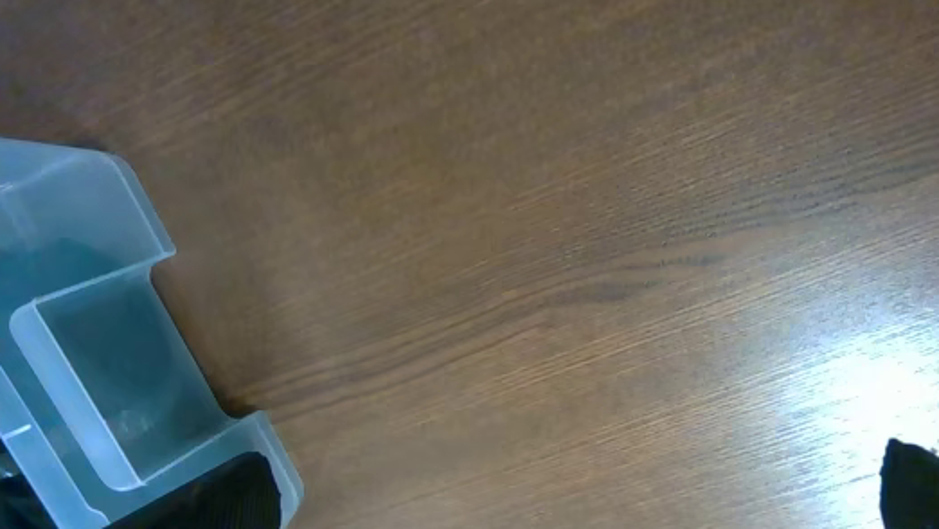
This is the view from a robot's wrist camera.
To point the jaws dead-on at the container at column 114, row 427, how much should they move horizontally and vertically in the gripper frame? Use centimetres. 19.9 centimeters to the left; 10.1 centimeters down
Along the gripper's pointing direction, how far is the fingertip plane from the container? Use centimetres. 13.4 centimeters
